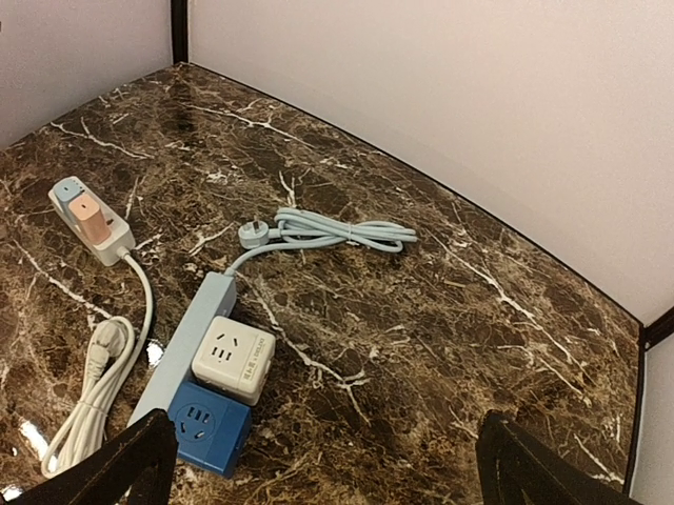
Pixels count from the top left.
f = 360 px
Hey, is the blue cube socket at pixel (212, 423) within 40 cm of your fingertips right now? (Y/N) Y
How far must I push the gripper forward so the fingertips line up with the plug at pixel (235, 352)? 15.7 cm
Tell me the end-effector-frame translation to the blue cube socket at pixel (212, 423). 8.6 cm to the left; 13.1 cm down; 9.9 cm forward
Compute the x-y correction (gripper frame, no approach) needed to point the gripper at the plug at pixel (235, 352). 7.6 cm to the left; 10.8 cm down
